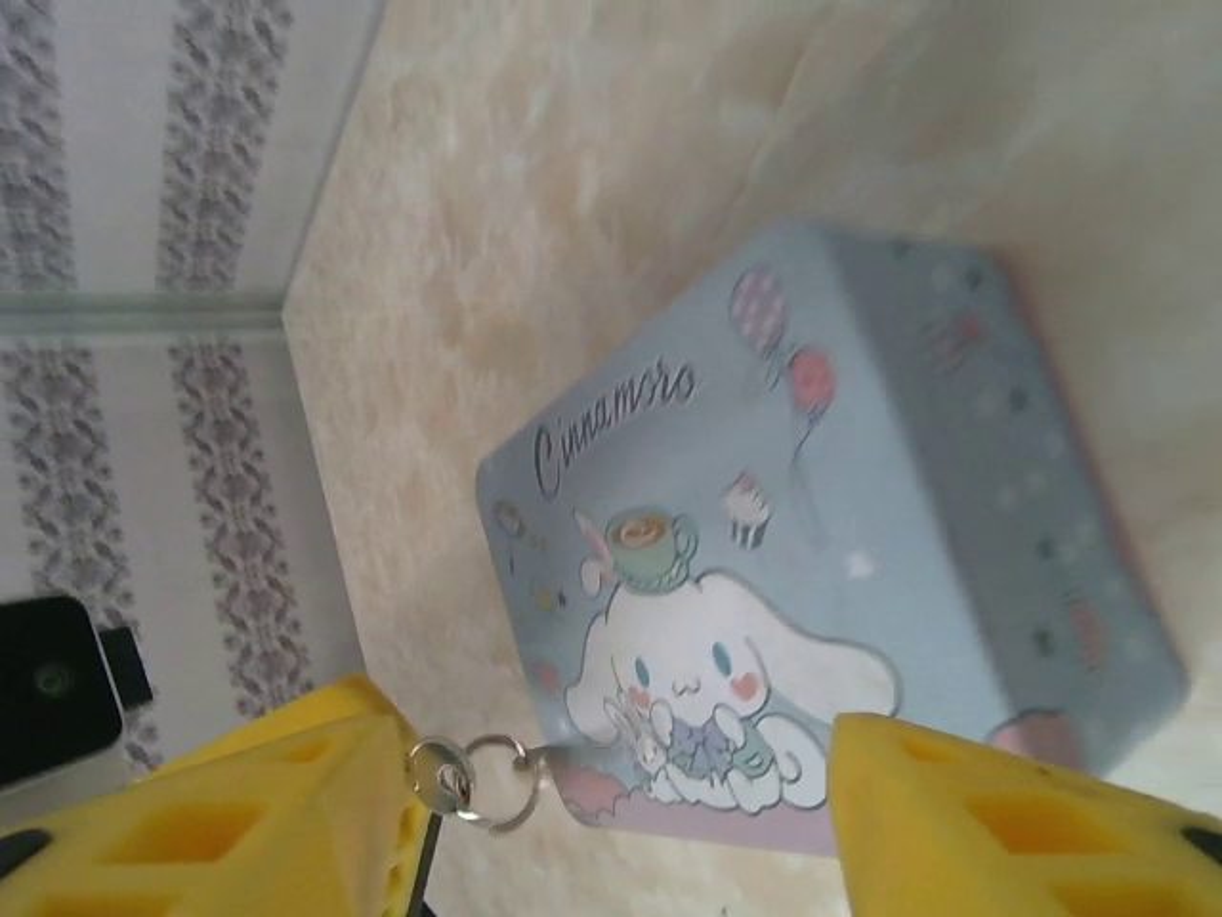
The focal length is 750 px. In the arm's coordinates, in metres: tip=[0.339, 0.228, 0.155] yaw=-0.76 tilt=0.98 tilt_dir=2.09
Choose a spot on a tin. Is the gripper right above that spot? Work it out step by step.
Tin: pixel (821, 537)
Where the gripper would land: (937, 615)
Gap right in the image ≈ -0.025 m
Gap up in the image ≈ 0.008 m
Image right, in the arm's axes = (cos(yaw), sin(yaw)) = (cos(-0.76), sin(-0.76)) = (0.725, -0.689)
Image up, in the arm's axes = (-sin(yaw), cos(yaw)) = (0.689, 0.725)
Move = gap right × image right + gap up × image up = -0.025 × (0.725, -0.689) + 0.008 × (0.689, 0.725) = (-0.013, 0.023) m
New position = tip + move = (0.339, 0.228) + (-0.013, 0.023) = (0.326, 0.251) m
Length of the move = √((-0.013)² + 0.023²) = 0.026 m
Lined up (within 0.02 m)? 0.026 ≥ 0.02, so no
